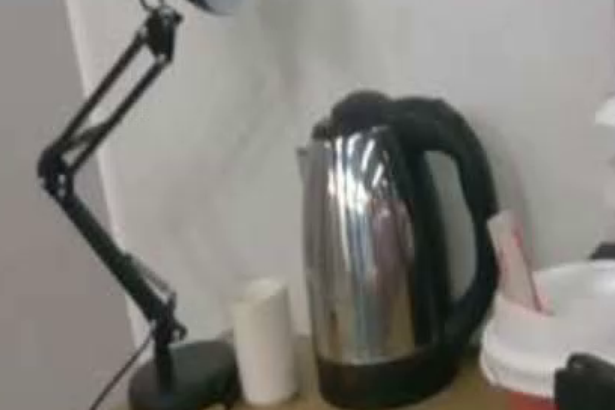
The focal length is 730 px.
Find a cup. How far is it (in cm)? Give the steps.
Pixel: (260, 309)
Endpoints: (234, 345), (292, 338)
Apparent span = sqrt((292 - 234)**2 + (345 - 338)**2) = 58 px
Real span ~ 6.5 cm
Depth = focal length * real span / apparent span = 730 * 6.5 / 58 = 81.8 cm
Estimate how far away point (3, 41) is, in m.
1.211
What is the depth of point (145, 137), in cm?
118.4
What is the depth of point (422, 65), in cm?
78.7
